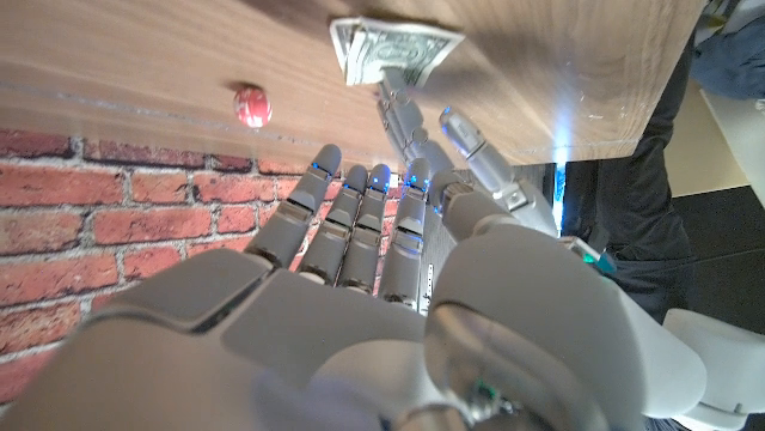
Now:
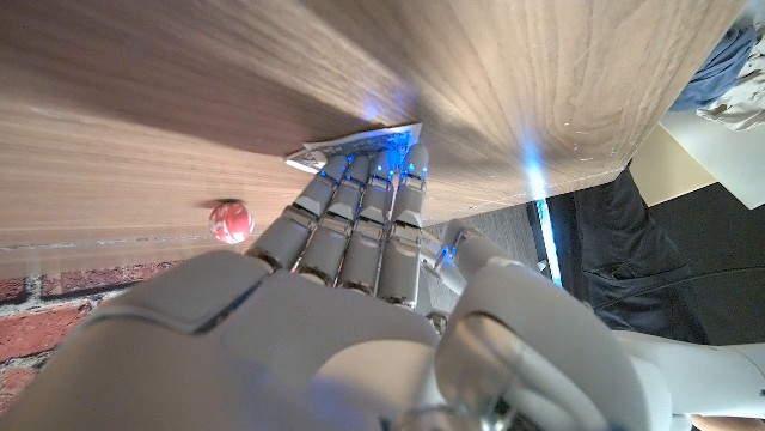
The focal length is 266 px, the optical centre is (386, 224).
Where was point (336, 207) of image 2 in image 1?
moved
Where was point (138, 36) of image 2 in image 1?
out of view
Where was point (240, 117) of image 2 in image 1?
out of view
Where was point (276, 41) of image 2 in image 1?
out of view
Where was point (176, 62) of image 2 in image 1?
out of view
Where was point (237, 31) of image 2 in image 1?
out of view
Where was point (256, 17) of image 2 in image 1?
out of view
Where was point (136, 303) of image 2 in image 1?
on the gripper
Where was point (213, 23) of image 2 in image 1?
out of view
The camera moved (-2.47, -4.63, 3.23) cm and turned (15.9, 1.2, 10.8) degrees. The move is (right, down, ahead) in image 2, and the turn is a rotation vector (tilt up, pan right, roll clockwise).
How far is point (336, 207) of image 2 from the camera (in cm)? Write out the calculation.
Same point in image 1: it moved, so can't triangulate
Estimated depth ≈ 11.3 cm
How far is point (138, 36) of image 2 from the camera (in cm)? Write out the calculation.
Same point in image 1: out of view, so can't triangulate
Estimated depth ≈ 6.7 cm
